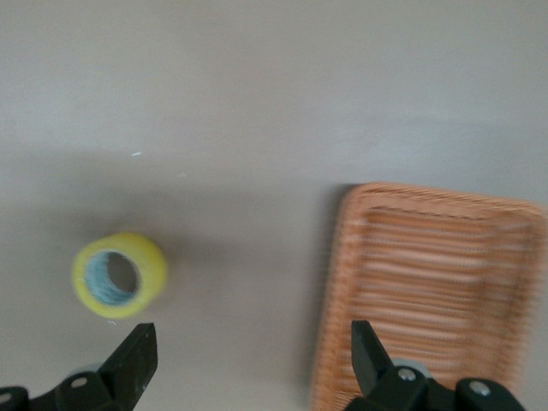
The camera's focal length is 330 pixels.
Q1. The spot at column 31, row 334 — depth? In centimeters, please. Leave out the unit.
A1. 49.6

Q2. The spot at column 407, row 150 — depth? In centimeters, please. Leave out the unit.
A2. 43.7

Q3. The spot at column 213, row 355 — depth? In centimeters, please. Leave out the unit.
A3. 48.1

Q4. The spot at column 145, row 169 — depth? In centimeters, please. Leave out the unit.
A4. 45.9

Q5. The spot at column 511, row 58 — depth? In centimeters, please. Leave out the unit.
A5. 41.8

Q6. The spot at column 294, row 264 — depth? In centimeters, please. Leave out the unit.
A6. 46.1

